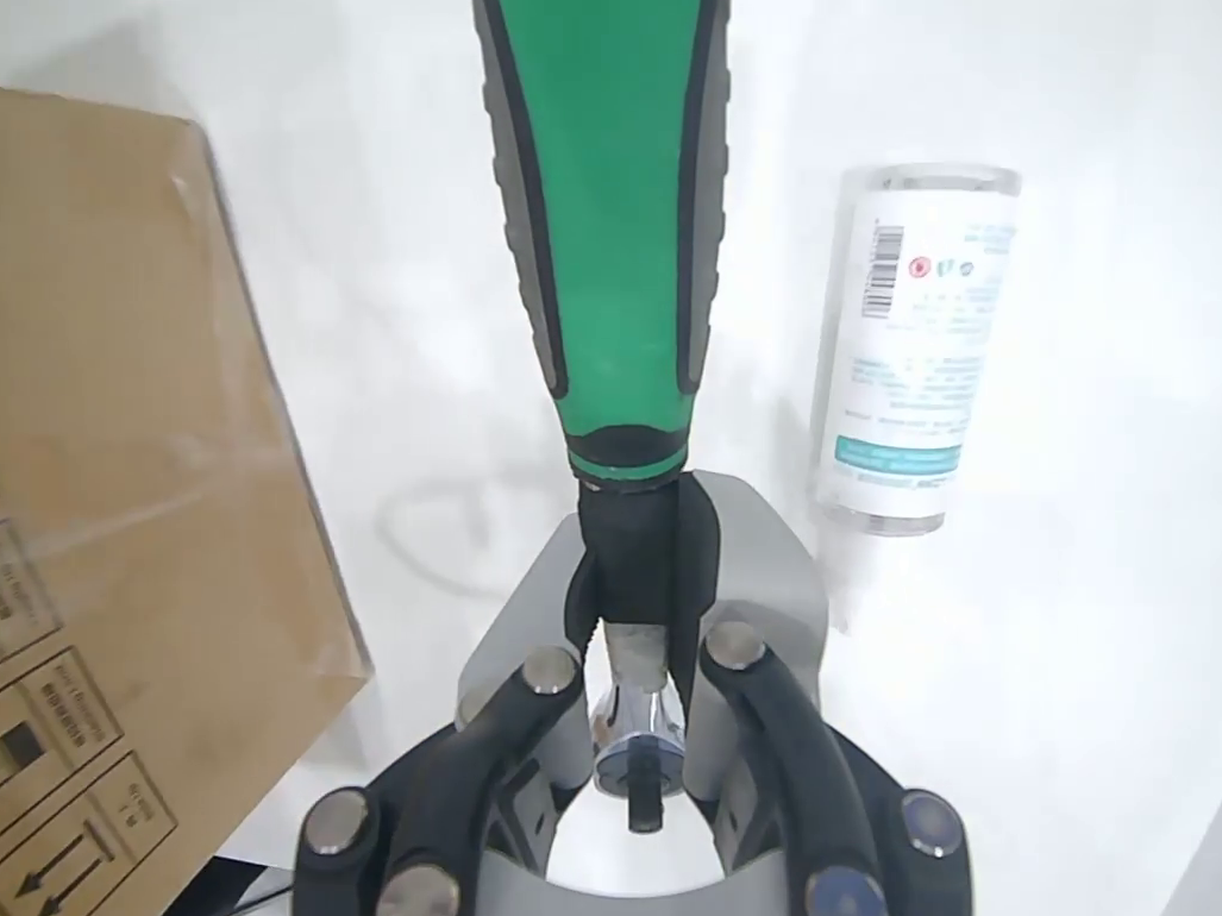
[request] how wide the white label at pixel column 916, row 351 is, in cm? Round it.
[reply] About 4 cm across.
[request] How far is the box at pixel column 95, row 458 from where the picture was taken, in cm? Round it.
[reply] About 16 cm from the camera.
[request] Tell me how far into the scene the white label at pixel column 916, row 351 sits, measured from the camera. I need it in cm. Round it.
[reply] Around 14 cm.
